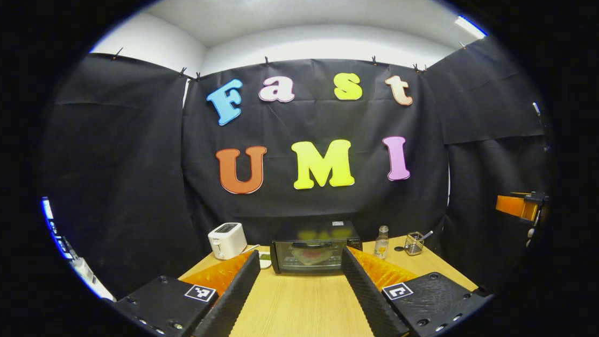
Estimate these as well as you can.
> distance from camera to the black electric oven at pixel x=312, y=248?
I'd say 0.529 m.
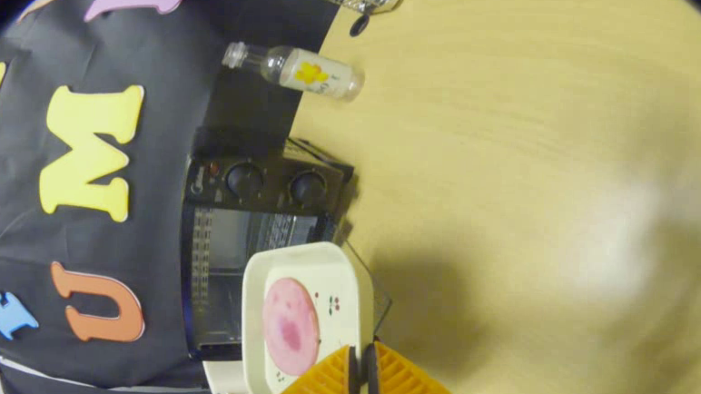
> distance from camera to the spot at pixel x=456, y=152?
I'd say 0.238 m.
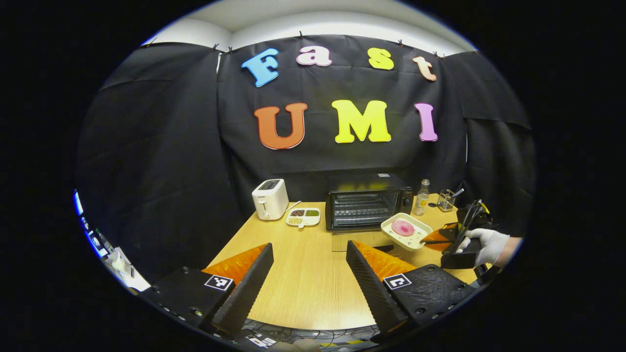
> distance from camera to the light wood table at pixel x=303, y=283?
I'd say 0.334 m.
